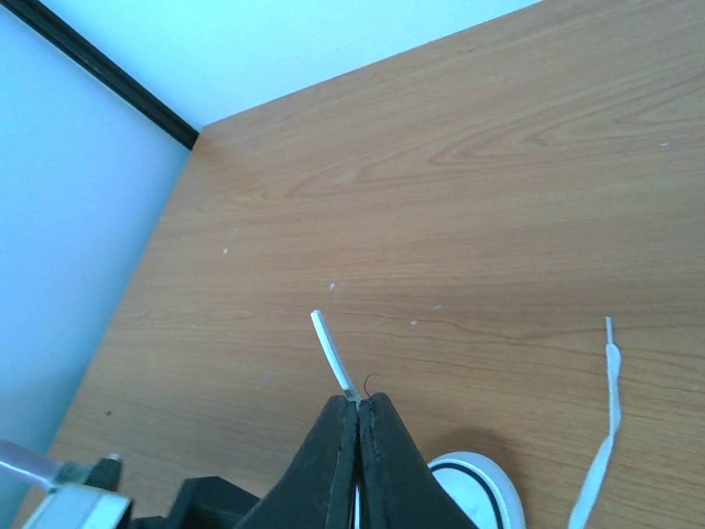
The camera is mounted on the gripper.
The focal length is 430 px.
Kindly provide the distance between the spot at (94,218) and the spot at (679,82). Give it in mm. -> Looks like 786mm.
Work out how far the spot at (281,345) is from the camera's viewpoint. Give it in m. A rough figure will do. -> Roughly 0.45m from the viewpoint.
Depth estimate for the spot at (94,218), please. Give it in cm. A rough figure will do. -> Depth: 71cm.
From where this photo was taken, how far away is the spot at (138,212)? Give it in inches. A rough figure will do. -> It's 30in away.
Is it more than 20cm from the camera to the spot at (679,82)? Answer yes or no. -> Yes
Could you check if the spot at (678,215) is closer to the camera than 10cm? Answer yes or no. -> No
